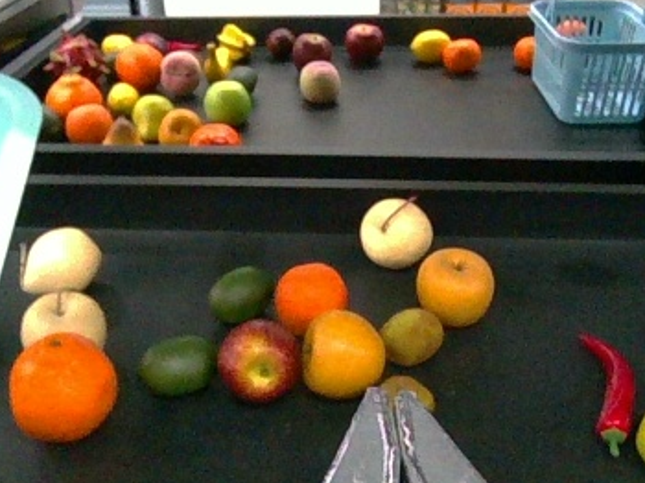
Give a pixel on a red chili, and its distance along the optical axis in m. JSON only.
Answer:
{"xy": [614, 386], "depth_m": 0.698}

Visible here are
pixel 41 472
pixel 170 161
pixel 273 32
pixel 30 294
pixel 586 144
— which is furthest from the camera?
pixel 273 32

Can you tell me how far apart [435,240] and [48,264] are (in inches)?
19.45

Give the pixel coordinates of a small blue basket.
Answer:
(603, 41)

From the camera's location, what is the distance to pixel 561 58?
1.355 meters

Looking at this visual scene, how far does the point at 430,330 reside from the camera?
2.522ft

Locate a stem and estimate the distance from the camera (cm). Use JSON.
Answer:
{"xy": [406, 203], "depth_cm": 93.3}

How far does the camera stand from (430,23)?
1.846m

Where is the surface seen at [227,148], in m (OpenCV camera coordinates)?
(-0.144, -0.142, 1.121)

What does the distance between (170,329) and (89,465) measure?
20.6 centimetres

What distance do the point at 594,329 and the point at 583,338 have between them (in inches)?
1.23

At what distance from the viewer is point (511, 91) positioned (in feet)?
5.079

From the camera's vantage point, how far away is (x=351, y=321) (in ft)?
2.373

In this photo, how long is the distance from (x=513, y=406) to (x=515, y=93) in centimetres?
98.4

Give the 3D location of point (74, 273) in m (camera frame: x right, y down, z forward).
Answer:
(-0.288, 0.038, 0.851)

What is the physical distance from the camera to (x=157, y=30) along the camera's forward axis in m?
1.910

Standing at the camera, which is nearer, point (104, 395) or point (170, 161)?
point (104, 395)

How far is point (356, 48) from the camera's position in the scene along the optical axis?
1740 mm

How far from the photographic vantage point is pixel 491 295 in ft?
2.710

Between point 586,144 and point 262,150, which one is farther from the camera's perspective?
point 586,144
